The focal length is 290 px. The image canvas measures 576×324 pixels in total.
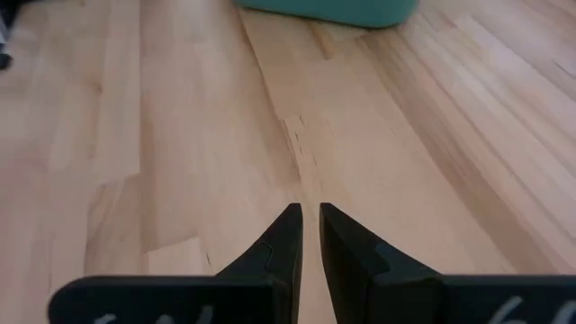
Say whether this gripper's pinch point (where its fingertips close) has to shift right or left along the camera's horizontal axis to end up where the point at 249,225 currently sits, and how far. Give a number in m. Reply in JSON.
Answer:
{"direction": "left", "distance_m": 0.039}

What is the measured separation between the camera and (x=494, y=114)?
26.5cm

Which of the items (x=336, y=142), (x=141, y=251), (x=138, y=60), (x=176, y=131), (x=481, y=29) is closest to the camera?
(x=141, y=251)

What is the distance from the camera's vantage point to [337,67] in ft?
1.05

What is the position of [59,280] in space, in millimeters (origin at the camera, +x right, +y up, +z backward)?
(-176, -91, -225)

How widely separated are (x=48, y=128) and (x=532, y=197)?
0.46 m

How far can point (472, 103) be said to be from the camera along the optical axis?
27.4cm

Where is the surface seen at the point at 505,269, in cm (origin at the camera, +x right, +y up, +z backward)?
(15.0, -7.3, -19.7)

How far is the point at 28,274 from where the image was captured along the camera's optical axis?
0.758 feet

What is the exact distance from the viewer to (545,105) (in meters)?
0.27

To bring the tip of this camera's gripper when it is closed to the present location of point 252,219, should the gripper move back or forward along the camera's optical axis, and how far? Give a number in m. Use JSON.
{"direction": "forward", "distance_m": 0.126}

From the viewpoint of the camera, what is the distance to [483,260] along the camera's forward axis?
20.2 centimetres

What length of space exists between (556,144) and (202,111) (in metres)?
0.32

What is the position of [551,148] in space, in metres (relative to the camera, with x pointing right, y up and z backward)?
(0.222, 0.013, -0.242)

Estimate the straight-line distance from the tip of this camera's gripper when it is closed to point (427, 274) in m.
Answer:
0.05

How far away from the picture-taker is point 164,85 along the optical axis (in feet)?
1.10

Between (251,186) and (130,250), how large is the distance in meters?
0.11

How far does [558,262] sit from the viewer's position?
0.20 m

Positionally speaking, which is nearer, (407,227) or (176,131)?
(407,227)

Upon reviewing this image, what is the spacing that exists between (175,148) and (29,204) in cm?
14.1

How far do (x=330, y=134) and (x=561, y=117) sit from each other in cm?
20.4

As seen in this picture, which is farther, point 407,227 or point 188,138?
point 188,138

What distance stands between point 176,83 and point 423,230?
0.29 m

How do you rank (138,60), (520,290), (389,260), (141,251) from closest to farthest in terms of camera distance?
(520,290), (389,260), (141,251), (138,60)

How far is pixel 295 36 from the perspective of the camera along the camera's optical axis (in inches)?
14.00

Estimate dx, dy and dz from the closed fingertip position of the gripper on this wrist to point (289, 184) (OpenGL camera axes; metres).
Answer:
(-0.008, 0.000, -0.139)

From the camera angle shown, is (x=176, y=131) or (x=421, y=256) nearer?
(x=421, y=256)
